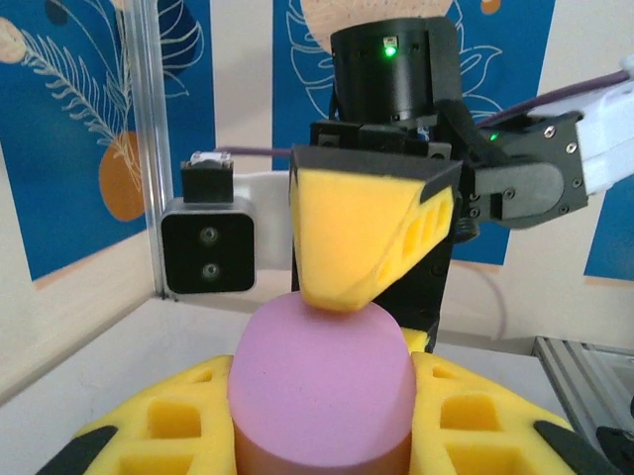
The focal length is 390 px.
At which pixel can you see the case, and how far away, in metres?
(322, 380), 0.073 metres

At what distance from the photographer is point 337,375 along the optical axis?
0.074 meters

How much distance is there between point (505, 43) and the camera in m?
0.566

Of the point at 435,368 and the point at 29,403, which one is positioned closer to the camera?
the point at 435,368

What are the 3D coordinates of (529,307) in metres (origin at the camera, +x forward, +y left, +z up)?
(0.670, -0.366, -0.125)

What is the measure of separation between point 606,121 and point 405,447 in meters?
0.239

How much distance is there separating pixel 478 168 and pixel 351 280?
0.508 feet

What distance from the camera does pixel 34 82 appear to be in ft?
1.682

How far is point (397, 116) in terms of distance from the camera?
21.2 centimetres

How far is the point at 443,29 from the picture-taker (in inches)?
8.36

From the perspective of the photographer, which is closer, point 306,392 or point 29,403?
point 306,392

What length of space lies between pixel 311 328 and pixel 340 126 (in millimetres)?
102

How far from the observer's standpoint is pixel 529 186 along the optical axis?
214mm

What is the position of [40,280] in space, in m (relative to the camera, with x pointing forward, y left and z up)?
(0.551, 0.397, -0.065)

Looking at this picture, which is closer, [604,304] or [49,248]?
[49,248]

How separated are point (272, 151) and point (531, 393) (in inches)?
21.86

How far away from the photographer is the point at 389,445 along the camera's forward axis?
0.065 metres

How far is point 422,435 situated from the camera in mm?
60
